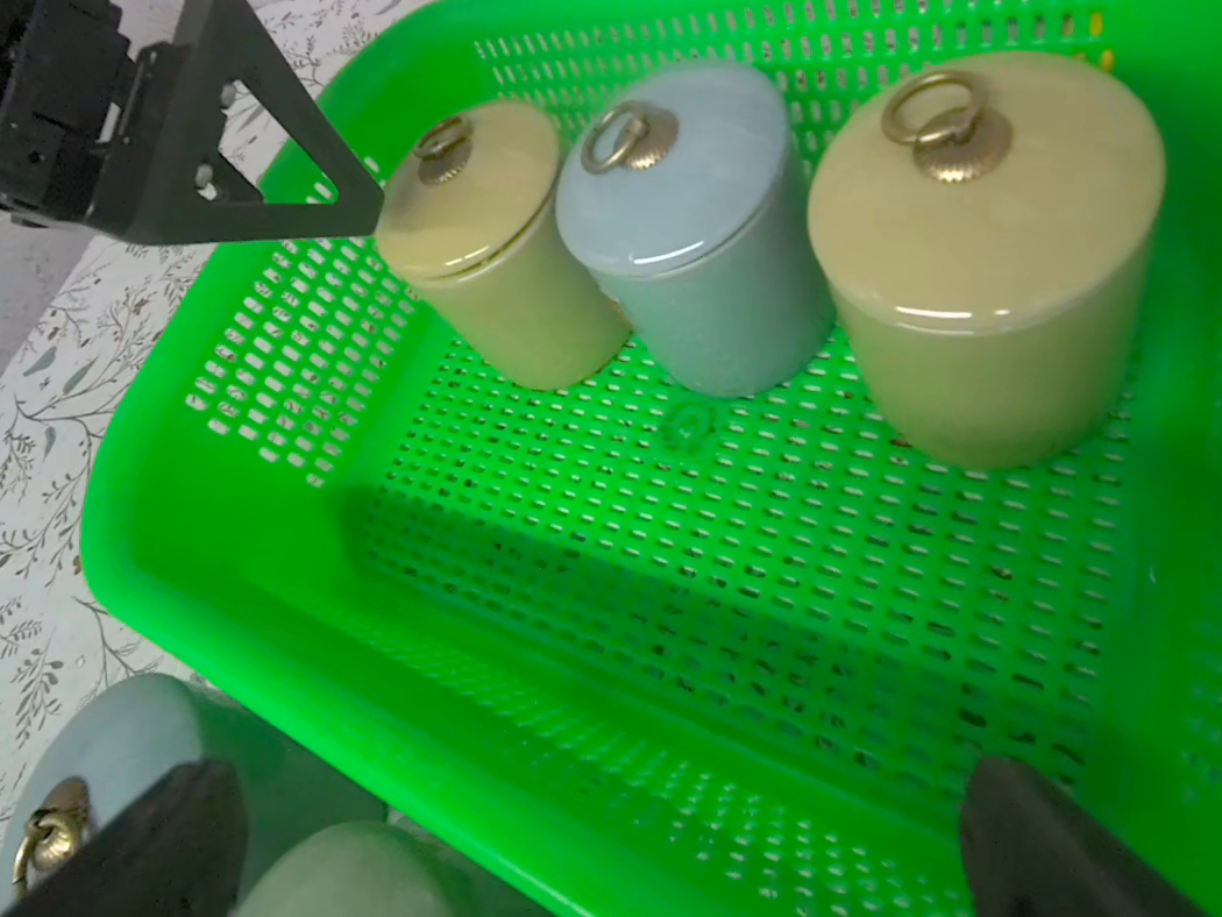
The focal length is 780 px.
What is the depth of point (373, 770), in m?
0.179
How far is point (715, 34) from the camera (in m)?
0.290
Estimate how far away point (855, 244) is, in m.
0.198
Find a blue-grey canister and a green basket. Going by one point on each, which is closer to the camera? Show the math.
Blue-grey canister: pixel (683, 175), depth ≈ 23.6 cm
Green basket: pixel (660, 631), depth ≈ 27.1 cm
Compare the depths: 23.6 < 27.1
Closer: blue-grey canister
